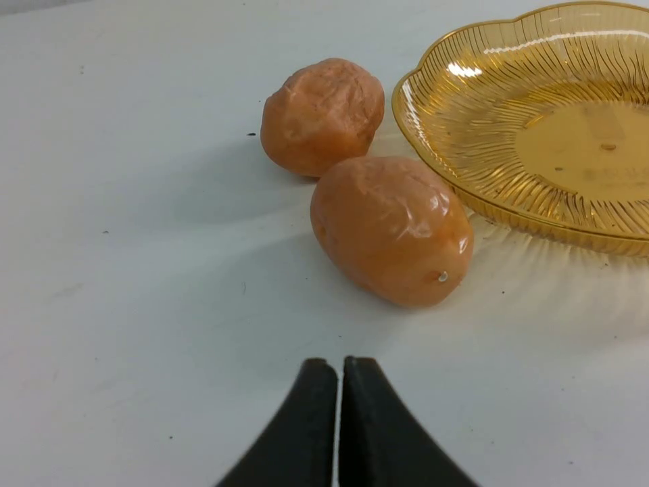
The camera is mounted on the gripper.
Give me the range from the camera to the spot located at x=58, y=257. 33.6 cm
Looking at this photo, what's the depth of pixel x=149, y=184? 38.3 cm
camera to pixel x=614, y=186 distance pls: 33.1 cm
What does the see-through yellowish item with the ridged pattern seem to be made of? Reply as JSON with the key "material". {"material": "clear tinted plastic or glass"}
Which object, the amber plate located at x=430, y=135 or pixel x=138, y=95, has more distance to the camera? pixel x=138, y=95
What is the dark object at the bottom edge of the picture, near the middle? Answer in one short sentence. It is the black two-fingered gripper, seen from the wrist camera.
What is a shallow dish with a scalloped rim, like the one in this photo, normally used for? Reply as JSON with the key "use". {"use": "holding or serving food"}
